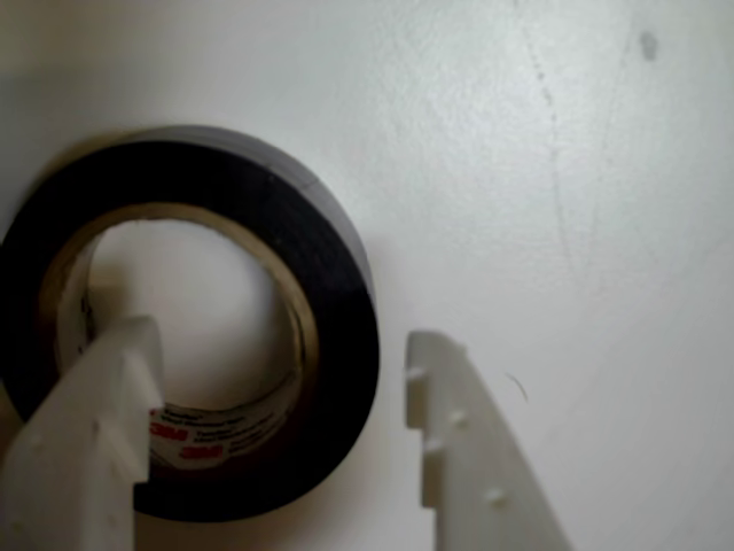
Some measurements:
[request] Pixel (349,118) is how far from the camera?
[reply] roughly 123 mm
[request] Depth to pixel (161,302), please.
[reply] roughly 130 mm
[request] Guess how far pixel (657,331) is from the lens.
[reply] roughly 134 mm
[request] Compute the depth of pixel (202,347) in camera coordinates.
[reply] roughly 135 mm
